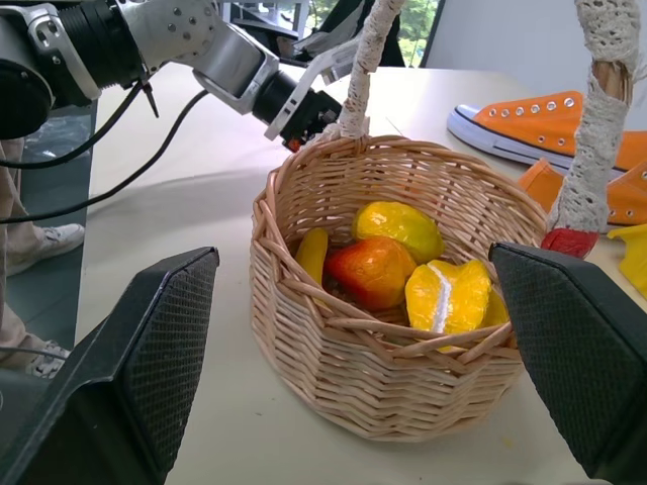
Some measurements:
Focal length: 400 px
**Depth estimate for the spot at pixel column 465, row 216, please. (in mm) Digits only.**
315

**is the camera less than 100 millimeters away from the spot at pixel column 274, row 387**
No.

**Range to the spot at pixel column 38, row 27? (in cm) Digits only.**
25.6

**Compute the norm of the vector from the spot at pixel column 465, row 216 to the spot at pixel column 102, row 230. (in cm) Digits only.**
30.2

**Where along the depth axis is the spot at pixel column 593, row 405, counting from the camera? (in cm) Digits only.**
6.5

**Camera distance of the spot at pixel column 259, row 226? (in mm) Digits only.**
217

